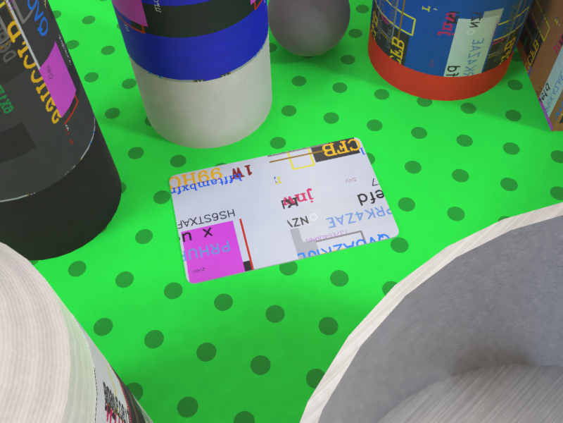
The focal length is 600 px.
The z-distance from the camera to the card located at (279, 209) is 24.8 cm.
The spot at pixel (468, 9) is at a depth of 23.9 cm.
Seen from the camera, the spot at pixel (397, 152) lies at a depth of 26.4 cm.
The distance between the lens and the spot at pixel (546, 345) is 19.2 cm.
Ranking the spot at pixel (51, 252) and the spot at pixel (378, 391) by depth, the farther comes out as the spot at pixel (51, 252).
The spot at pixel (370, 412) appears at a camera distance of 17.5 cm.
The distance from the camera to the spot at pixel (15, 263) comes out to 10.8 cm.
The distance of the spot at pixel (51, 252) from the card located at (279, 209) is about 9.2 cm.
